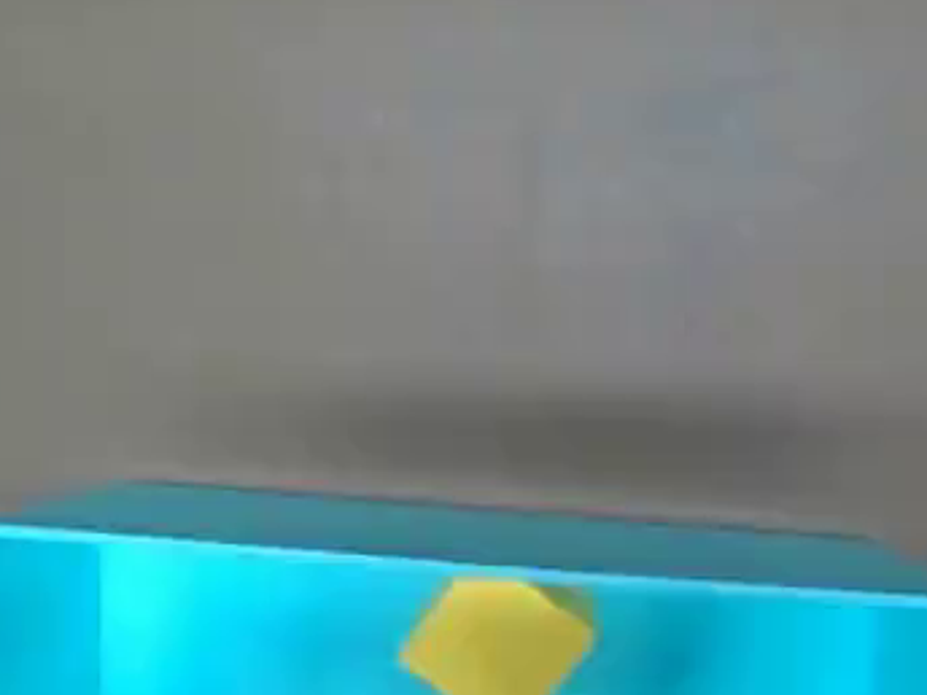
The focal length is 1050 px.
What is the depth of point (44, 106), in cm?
36.7
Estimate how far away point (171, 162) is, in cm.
36.9
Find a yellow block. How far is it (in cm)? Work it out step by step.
Location: (494, 645)
Edge pixels: (442, 592), (561, 681)
Apparent size = √((561 − 442)² + (681 − 592)²) = 149 px
Actual size ≈ 4.9 cm
Depth = focal length × actual size ÷ apparent size = 1050 × 4.9 ÷ 149 = 34.5 cm
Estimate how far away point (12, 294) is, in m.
0.379
